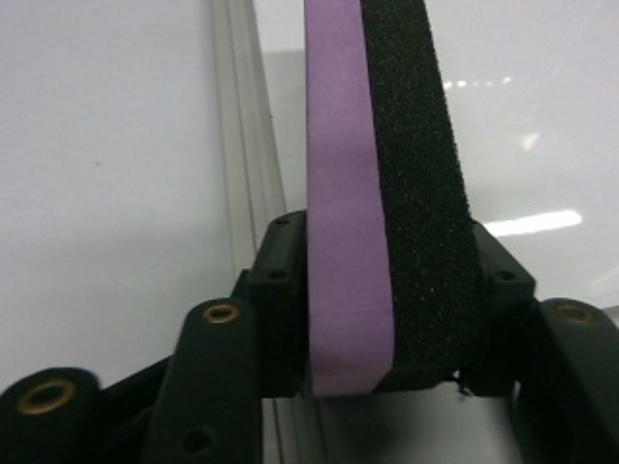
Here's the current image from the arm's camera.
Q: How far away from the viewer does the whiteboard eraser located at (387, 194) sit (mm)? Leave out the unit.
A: 76
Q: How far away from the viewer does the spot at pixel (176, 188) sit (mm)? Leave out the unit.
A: 147
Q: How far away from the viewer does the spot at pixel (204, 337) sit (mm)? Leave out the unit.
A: 67
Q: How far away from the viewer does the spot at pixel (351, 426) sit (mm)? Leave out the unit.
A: 108
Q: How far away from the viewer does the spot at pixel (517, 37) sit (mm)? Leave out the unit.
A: 162
